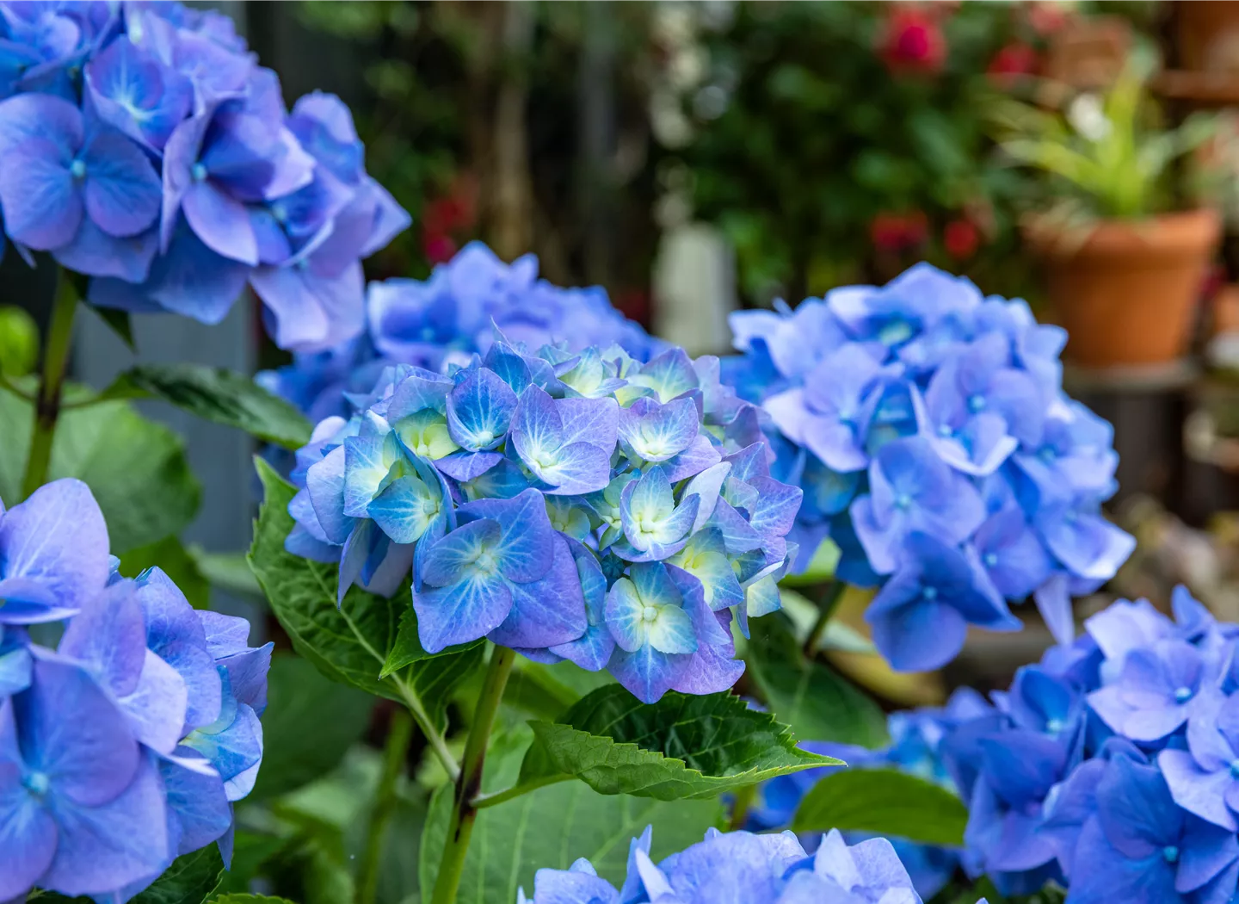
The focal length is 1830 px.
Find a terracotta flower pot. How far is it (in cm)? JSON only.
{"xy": [1129, 284], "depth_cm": 184.9}
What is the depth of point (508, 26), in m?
2.173
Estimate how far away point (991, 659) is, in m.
1.578
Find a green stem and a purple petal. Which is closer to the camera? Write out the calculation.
Green stem: at (51, 385), depth ≈ 59.6 cm
Purple petal: at (76, 734), depth ≈ 38.0 cm
Depths: 38.0 < 59.6
Closer: purple petal
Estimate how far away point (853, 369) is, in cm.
56.3
